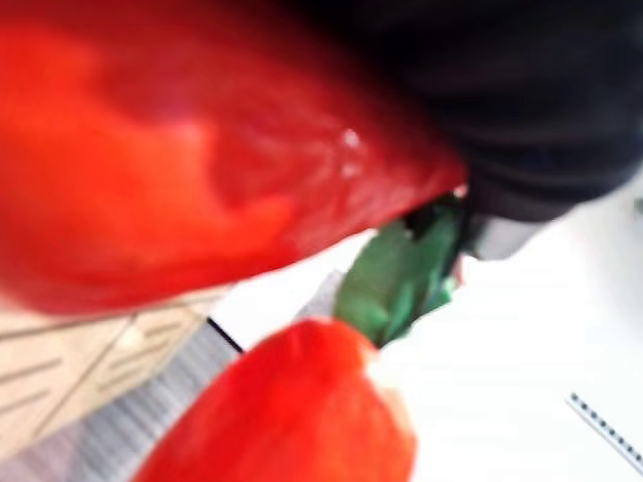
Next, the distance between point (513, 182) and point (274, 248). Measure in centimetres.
5.6 cm.
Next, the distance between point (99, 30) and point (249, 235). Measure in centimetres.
3.7 cm.
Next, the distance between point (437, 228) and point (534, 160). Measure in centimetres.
6.0 cm.
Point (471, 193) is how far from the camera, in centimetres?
8.5 cm.
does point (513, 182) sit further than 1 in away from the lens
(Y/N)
Y.
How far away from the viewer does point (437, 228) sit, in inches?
4.8 in.
